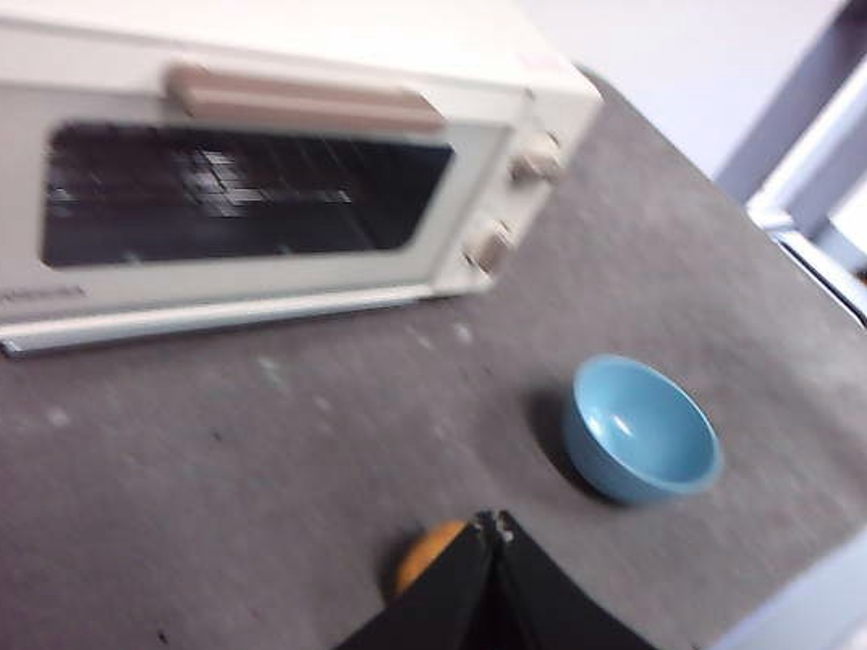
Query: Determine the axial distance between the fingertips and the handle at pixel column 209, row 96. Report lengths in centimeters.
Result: 22.3
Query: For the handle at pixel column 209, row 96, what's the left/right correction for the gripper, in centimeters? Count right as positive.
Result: -11.8
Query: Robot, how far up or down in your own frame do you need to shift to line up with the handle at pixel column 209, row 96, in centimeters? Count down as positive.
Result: -7.8
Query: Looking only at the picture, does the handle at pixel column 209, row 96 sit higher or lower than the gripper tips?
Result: higher
